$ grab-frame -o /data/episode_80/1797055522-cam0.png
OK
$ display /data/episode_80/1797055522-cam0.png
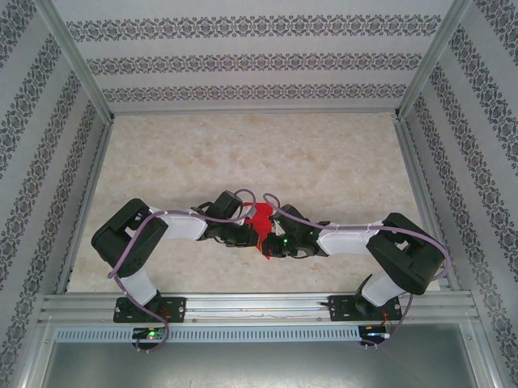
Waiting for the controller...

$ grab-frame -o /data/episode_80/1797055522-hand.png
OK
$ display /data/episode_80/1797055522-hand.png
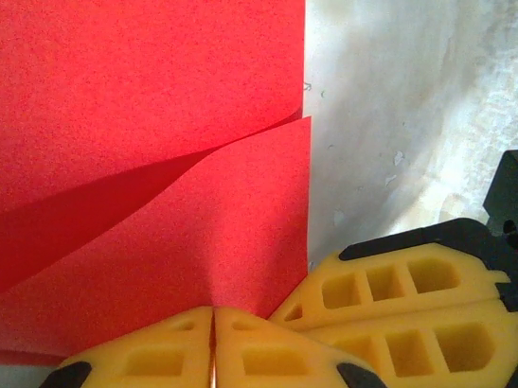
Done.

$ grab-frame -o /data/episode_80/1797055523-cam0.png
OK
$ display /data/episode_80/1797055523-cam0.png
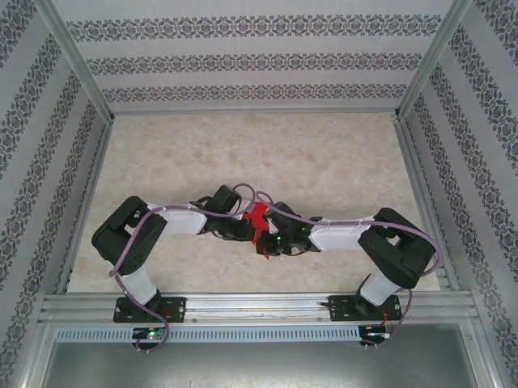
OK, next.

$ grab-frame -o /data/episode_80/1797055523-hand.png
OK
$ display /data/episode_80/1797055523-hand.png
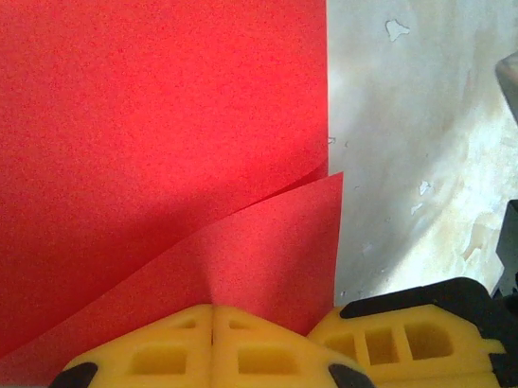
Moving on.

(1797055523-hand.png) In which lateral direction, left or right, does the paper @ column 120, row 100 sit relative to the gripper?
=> left
